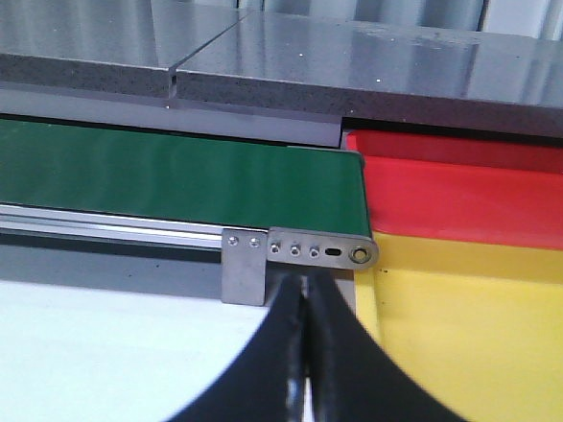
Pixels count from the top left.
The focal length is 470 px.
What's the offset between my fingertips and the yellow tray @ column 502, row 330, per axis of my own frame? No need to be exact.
Go 145 mm right, 162 mm down and 201 mm forward.

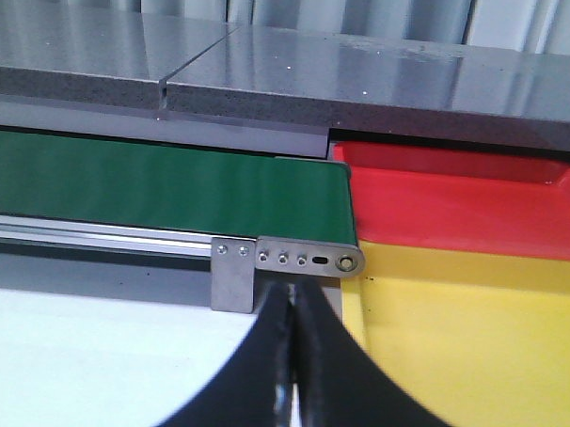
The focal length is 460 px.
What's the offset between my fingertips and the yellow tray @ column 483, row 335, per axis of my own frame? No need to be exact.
Go 145 mm right, 162 mm down and 204 mm forward.

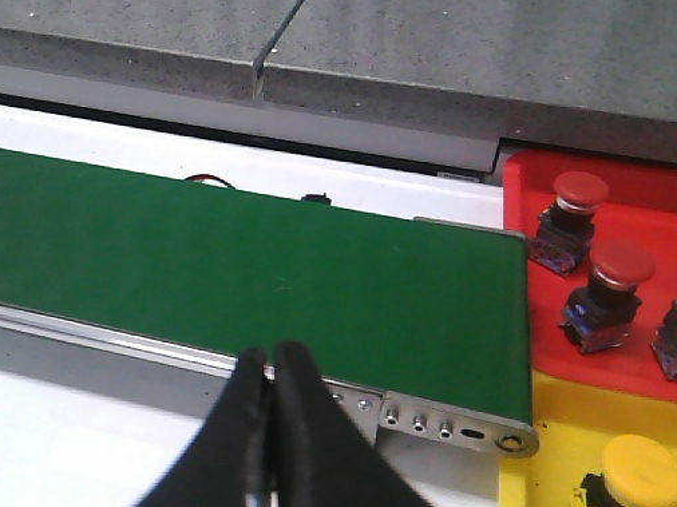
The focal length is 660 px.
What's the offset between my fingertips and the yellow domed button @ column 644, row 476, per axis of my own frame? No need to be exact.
Go 173 mm right, 153 mm down and 153 mm forward.

